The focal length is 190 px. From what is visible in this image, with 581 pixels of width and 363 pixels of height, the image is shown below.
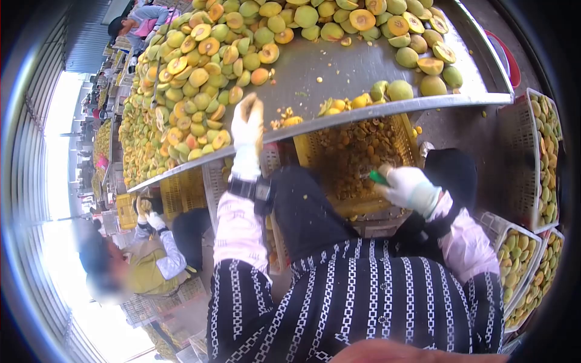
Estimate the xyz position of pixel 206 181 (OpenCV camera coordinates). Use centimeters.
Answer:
(-38.0, -0.3, 80.5)

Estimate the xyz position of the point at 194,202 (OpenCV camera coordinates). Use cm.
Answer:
(-64.3, 14.2, 116.0)

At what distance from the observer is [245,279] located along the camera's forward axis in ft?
0.791

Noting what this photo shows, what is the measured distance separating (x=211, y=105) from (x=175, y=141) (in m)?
0.189

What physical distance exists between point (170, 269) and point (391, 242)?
0.920 meters

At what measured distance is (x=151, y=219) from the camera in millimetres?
818

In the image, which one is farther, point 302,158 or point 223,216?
point 302,158

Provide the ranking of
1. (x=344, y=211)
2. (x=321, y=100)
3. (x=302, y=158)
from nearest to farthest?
(x=321, y=100) < (x=344, y=211) < (x=302, y=158)

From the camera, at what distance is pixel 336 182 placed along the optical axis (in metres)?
0.784

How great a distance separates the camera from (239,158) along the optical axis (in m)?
0.349

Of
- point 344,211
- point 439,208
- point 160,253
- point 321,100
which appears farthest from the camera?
point 160,253

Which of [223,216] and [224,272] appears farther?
[223,216]

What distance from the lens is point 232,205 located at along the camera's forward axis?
1.065ft

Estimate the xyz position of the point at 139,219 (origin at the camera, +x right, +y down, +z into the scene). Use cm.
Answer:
(-91.6, 22.9, 85.6)

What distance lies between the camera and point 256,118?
0.340m

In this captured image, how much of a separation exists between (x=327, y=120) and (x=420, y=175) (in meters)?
0.212

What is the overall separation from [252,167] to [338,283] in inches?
9.92

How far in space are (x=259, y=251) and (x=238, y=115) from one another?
0.264 metres

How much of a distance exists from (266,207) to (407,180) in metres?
0.260

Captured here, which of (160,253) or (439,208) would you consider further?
(160,253)

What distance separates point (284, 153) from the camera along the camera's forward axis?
79.2cm

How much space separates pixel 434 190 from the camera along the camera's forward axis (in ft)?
0.801

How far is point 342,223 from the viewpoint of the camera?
1.470 ft
